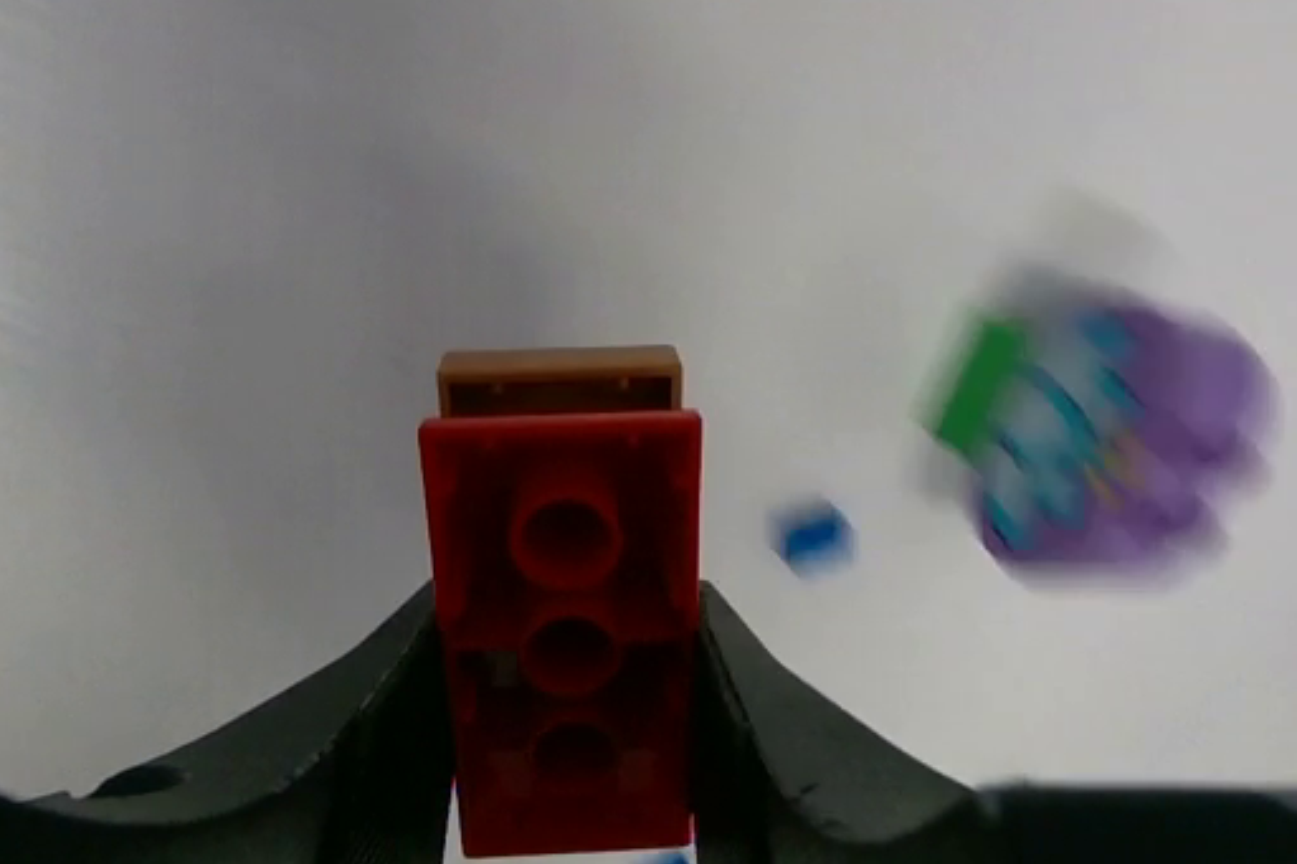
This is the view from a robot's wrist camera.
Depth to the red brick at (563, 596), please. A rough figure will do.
12 centimetres
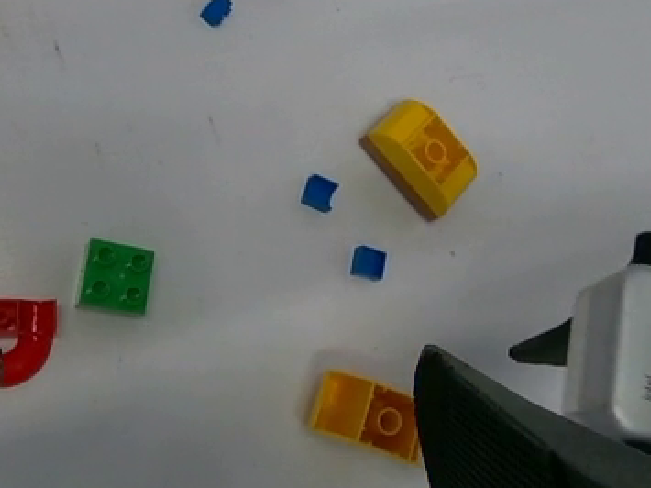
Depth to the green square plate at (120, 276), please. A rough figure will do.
34 centimetres
